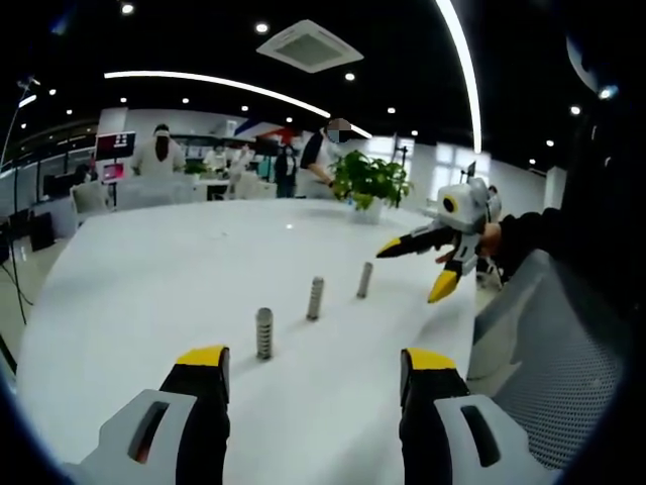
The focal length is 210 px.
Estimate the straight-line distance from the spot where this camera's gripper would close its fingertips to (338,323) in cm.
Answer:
15.1

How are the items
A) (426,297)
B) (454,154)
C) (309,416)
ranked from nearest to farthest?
(309,416), (426,297), (454,154)

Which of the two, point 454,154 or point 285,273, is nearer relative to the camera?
point 285,273

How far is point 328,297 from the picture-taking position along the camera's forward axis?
1.053 ft

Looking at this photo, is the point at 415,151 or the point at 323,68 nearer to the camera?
the point at 323,68

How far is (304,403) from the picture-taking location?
0.146 metres

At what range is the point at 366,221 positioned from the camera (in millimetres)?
955

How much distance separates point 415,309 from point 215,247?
430mm

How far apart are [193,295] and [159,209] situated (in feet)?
2.607

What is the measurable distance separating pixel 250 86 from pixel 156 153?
301.1cm

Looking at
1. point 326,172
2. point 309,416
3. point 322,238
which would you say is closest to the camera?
point 309,416

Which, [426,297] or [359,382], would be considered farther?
[426,297]

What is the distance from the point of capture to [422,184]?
4.672m

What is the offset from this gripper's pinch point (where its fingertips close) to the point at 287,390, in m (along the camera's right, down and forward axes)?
(-0.032, 0.064, 0.042)

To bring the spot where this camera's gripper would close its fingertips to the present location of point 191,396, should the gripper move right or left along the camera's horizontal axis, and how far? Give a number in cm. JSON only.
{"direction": "left", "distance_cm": 5.2}

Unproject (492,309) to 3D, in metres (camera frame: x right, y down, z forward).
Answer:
(0.301, 0.103, 0.273)

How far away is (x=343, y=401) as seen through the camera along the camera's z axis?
15.2 centimetres

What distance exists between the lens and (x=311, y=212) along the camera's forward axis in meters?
1.032

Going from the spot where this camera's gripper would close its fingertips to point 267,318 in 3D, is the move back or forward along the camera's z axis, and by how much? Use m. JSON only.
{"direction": "forward", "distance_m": 0.062}

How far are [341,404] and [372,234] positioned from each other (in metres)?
0.667

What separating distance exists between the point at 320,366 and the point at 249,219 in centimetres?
65.1

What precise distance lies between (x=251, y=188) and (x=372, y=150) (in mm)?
3824

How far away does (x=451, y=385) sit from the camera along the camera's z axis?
6.3 centimetres

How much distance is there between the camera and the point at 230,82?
10.023ft

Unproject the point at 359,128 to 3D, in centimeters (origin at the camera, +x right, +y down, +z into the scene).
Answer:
(109.6, -333.9, 512.5)

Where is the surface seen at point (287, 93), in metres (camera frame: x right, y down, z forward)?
(-0.740, -3.544, 3.842)

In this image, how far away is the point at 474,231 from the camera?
25.6 centimetres
